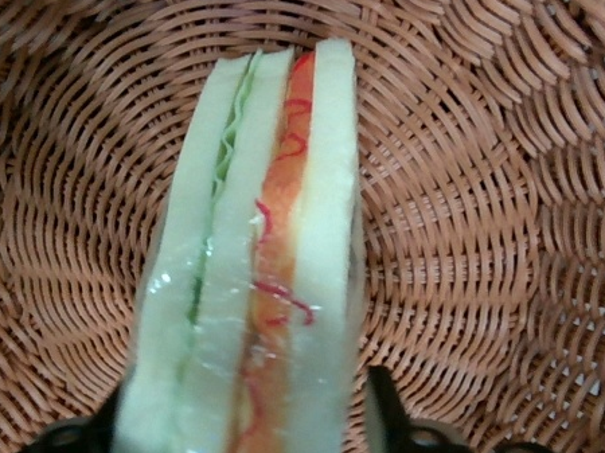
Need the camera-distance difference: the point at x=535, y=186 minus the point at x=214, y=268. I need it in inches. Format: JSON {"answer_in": 2.3}
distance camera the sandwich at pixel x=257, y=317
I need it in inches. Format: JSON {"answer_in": 4.7}
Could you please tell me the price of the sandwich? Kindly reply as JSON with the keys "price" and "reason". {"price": null, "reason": "The photo shows no price tag or label, so I can't tell what the sandwich costs."}
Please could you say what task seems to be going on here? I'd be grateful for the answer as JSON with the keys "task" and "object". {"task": "picking up or placing an item at a wicker basket", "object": "wrapped sandwich"}
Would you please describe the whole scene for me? A wrapped sandwich made with white bread is seen up close against a woven brown wicker basket. It has a thin green layer on one side and an orange filling with red strands on the other. Dark parts of what look like gripper fingers are visible at the bottom edge.
